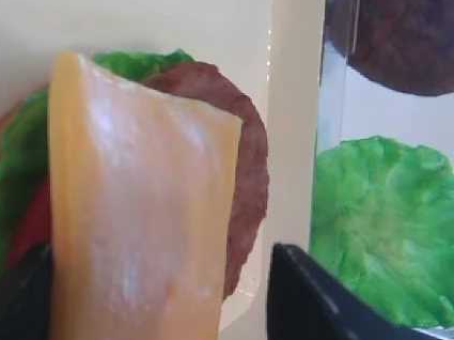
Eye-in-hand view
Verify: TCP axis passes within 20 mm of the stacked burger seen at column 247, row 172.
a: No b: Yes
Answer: a
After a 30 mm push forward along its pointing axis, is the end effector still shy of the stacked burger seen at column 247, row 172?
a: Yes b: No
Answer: a
